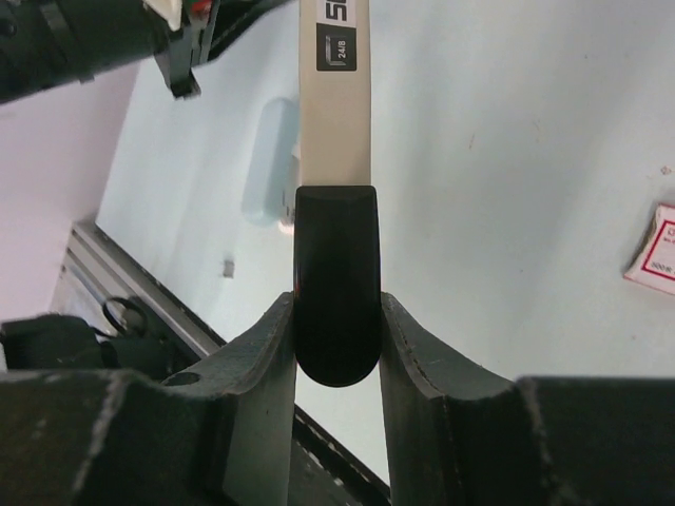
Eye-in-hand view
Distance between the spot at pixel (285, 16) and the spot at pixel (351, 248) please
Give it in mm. approx. 340 millimetres
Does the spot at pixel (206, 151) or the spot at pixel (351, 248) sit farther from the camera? the spot at pixel (206, 151)
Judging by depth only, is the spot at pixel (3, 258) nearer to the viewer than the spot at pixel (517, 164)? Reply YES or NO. NO
